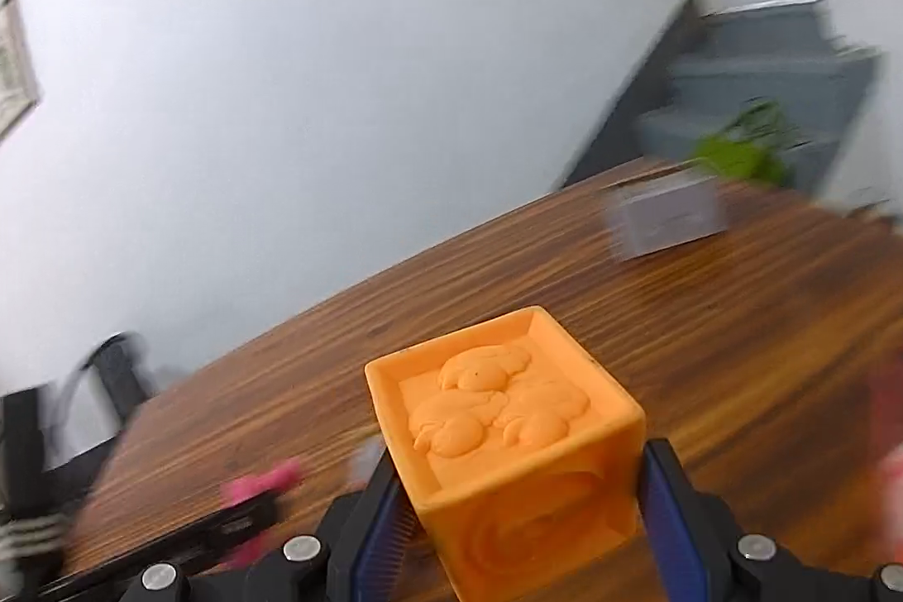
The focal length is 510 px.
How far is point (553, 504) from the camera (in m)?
0.108
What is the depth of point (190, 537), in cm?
15.5
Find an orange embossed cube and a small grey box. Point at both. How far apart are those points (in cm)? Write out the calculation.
Orange embossed cube: pixel (509, 455), depth ≈ 10.7 cm
Small grey box: pixel (666, 223), depth ≈ 48.8 cm
Gap across the image ≈ 19.1 cm
Depth gap = 48.8 − 10.7 = 38.1 cm
Distance = √(gap across the image² + depth gap²) = √(19.1² + 38.1²) = 42.6 cm
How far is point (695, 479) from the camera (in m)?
0.257
